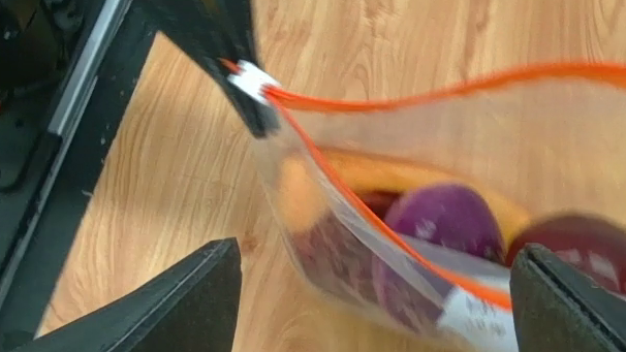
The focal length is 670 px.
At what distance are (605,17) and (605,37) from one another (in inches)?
0.90

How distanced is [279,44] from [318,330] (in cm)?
23.4

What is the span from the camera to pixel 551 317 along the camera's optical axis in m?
0.11

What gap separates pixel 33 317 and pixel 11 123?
14.2 centimetres

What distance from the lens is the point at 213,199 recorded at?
483 mm

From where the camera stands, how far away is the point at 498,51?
548mm

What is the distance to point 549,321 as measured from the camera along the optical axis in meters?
0.11

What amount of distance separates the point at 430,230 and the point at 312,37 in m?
0.28

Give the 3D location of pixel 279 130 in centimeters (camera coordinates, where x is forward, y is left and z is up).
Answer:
(26.2, 1.2, 1.8)

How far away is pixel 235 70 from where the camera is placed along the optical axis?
0.824 feet

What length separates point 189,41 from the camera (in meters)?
0.27

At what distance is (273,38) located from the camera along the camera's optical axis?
54.7cm

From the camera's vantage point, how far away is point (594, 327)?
3.63 inches

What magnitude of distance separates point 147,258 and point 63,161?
0.331ft

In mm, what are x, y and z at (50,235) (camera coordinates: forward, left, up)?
(471, 178, -41)

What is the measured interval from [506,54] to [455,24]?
5.1 centimetres

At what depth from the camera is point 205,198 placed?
483 mm

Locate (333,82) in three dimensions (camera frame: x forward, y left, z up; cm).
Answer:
(53.0, -1.8, 7.4)
